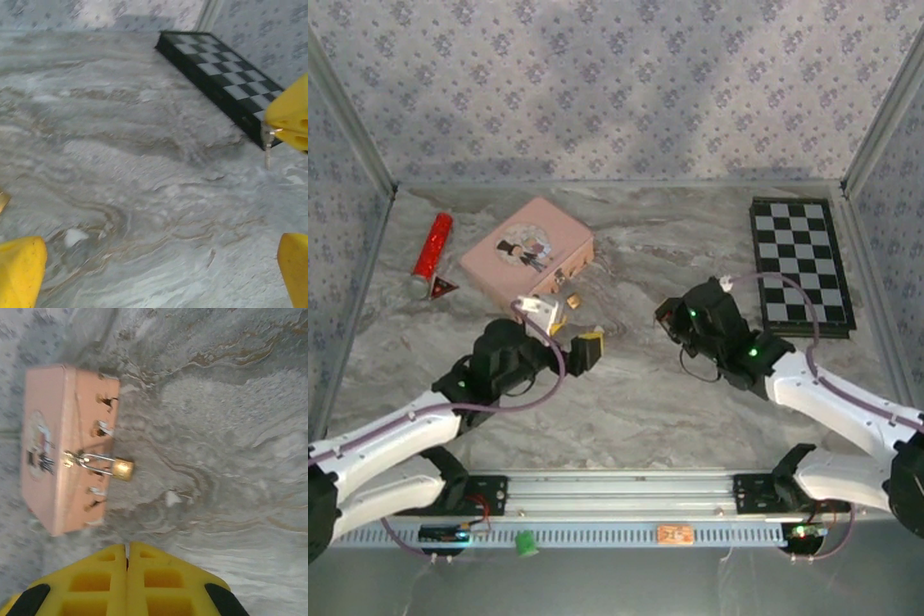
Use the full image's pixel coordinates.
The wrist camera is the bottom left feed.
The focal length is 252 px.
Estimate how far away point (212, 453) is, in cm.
24.7
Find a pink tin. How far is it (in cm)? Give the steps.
Location: (69, 446)
Edges: (77, 369), (77, 529)
Span in pixels = 529 - 369 = 160 px
Real span ≈ 23.2 cm
Distance from the camera = focal length × real span / span in pixels = 252 × 23.2 / 160 = 36.5 cm
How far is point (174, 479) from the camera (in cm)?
28.7
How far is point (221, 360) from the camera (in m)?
0.236
